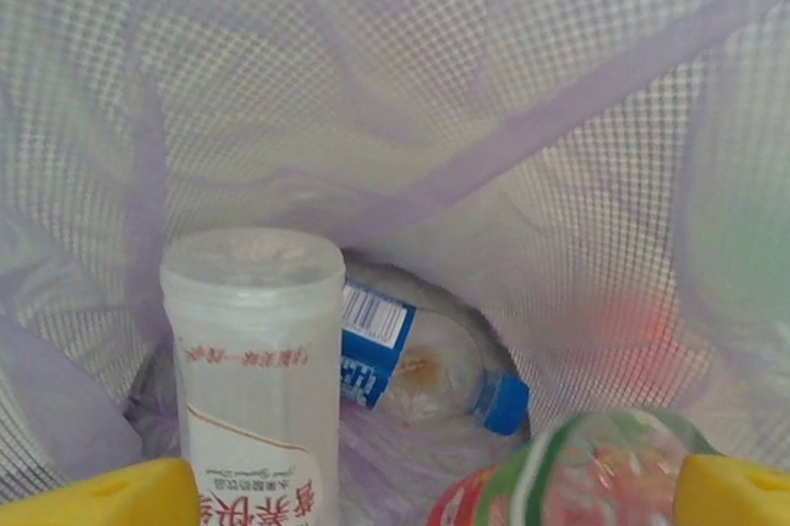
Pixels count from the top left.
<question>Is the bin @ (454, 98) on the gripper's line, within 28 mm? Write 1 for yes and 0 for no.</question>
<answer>0</answer>
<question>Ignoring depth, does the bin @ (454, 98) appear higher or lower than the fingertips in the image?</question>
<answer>higher</answer>
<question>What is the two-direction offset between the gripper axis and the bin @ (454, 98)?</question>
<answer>right by 6 mm, up by 48 mm</answer>
